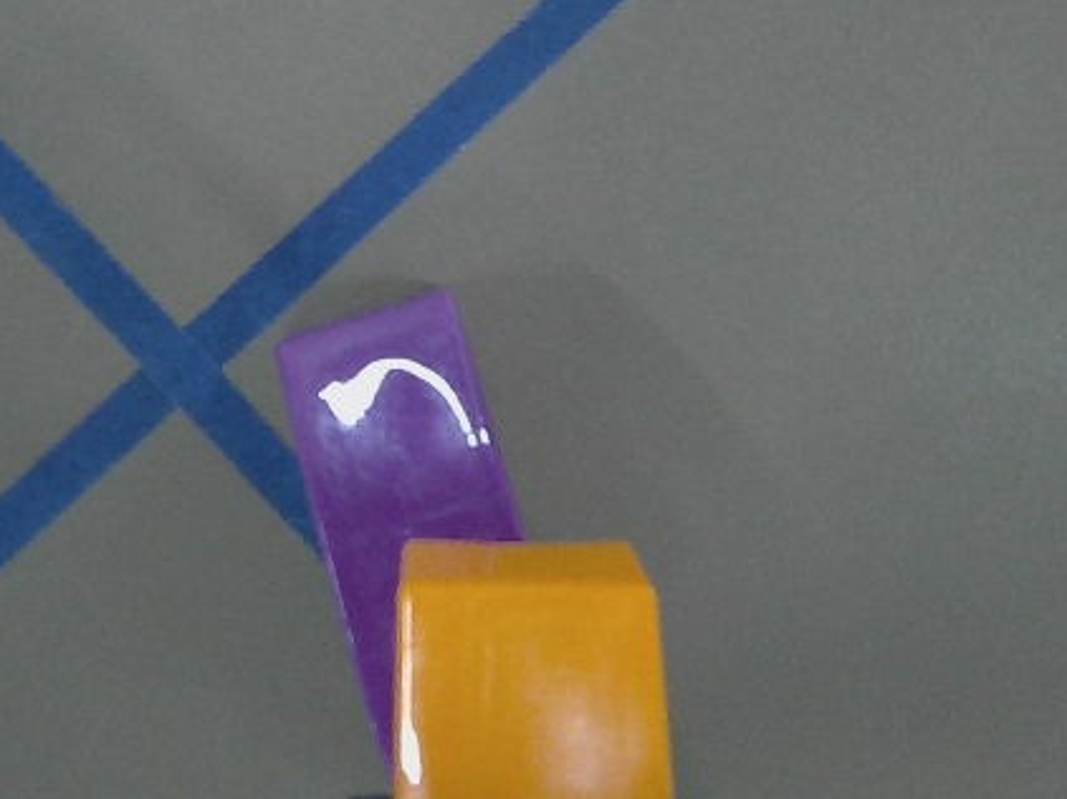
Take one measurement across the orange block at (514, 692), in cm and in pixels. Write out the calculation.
Real size ≈ 3.1 cm
Edges: (398, 692), (663, 692)
Size in pixels = 663 - 398 = 265 px
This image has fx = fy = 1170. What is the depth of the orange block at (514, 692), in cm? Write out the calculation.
Depth = focal length · real size / size in pixels = 1170 · 3.1 / 265 = 13.7 cm
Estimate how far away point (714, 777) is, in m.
0.21
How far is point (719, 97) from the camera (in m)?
0.21
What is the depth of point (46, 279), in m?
0.21
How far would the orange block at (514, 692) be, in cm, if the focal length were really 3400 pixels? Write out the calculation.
Depth = focal length · real size / size in pixels = 3400 · 3.1 / 265 = 39.8 cm
